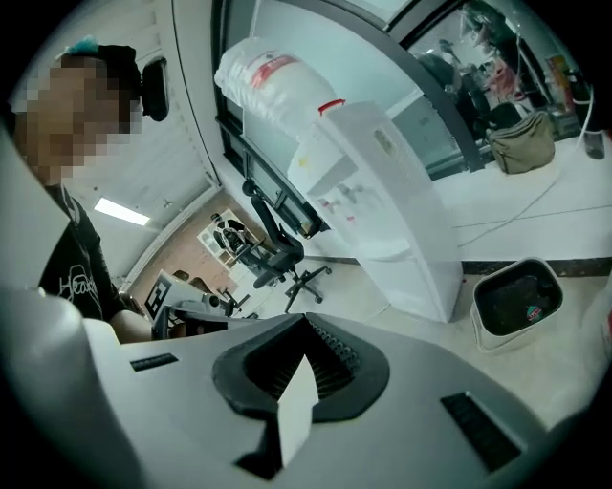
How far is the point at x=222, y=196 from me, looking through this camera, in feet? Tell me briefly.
Approximately 10.6 ft.

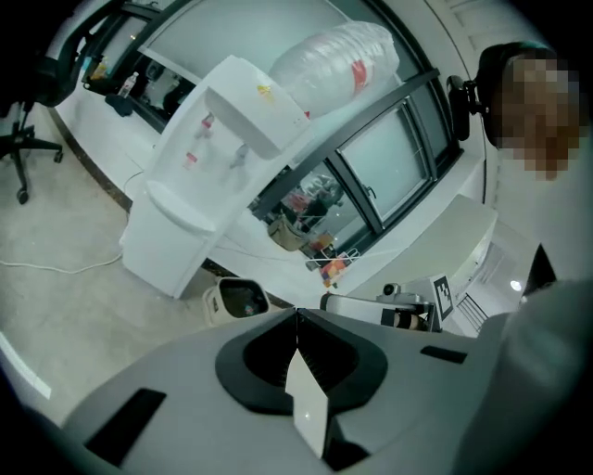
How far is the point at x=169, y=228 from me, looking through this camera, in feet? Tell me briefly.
Approximately 1.1 ft.

